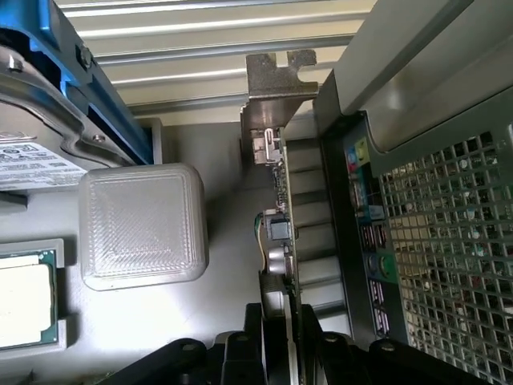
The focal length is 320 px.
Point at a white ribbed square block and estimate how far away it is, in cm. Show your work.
Location: (144, 225)
Opposite edges: (79, 232), (205, 221)
Size in the image = sqrt((205 - 79)^2 + (232 - 221)^2) = 126 px
Physical size ≈ 3.0 cm
Distance = focal length * physical size / size in the image = 320 * 3.0 / 126 = 7.6 cm
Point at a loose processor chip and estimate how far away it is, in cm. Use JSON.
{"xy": [25, 297], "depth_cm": 18.3}
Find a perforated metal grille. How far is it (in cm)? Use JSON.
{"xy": [449, 264], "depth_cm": 13.2}
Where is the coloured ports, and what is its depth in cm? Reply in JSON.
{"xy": [365, 233], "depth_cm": 20.3}
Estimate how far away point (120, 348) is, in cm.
19.6
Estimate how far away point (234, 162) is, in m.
0.222
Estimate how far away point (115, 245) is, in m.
0.075
